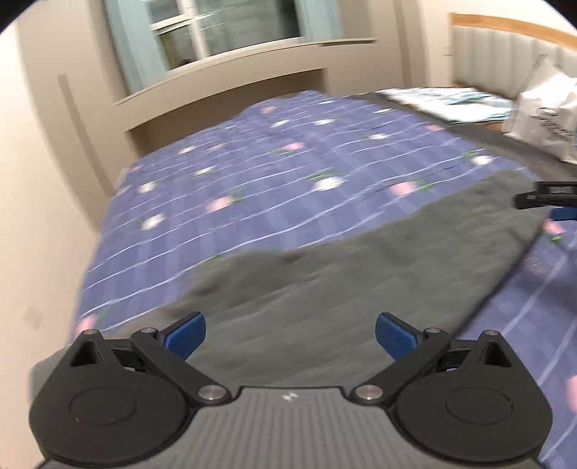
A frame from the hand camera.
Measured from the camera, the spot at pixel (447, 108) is 814 mm away.
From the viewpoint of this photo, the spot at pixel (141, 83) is 1426 mm away.
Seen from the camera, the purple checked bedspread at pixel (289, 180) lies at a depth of 532 mm.
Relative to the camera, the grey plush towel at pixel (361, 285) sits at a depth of 285 mm.
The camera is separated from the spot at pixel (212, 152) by 794 mm.
